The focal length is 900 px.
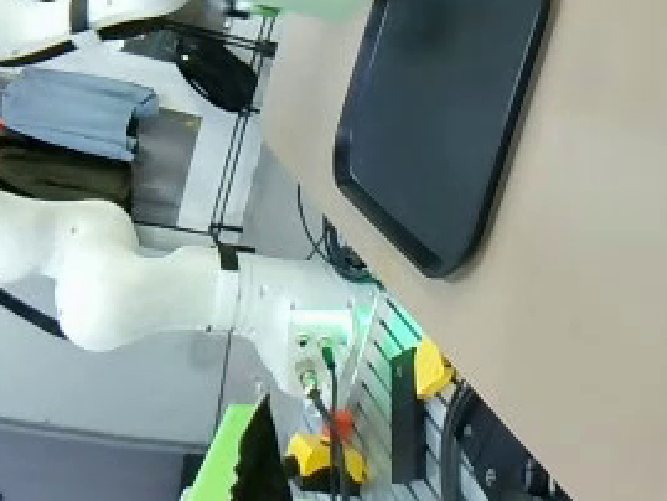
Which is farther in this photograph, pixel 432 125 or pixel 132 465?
pixel 132 465

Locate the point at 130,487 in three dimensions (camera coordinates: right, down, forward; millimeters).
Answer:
(-1222, 1383, 5089)

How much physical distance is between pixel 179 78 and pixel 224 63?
0.272 metres

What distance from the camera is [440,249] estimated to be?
2.200 feet

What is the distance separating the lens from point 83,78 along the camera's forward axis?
168.48 inches

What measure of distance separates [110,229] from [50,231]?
0.257 ft

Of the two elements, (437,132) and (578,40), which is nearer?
(578,40)

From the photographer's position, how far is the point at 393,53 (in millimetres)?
820

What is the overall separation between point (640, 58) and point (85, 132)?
4117 mm

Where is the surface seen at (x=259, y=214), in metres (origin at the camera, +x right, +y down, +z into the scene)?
(-0.395, -0.184, 4.726)

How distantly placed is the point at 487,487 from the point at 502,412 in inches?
11.20

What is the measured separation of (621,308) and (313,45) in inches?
28.22

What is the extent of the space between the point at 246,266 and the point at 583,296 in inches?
28.72

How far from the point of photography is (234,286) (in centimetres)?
116.7

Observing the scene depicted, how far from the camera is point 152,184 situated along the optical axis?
4604mm

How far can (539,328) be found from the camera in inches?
21.21

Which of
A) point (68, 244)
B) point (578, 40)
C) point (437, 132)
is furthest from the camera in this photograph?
point (68, 244)

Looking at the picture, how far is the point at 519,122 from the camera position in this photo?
59.6 centimetres

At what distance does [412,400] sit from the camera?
1000mm

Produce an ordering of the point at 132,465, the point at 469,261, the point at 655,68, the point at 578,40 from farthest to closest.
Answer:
the point at 132,465 → the point at 469,261 → the point at 578,40 → the point at 655,68

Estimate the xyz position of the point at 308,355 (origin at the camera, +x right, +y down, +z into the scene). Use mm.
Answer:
(-34, 137, 1164)

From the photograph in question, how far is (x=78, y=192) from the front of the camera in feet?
14.276

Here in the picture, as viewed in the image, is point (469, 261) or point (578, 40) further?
point (469, 261)
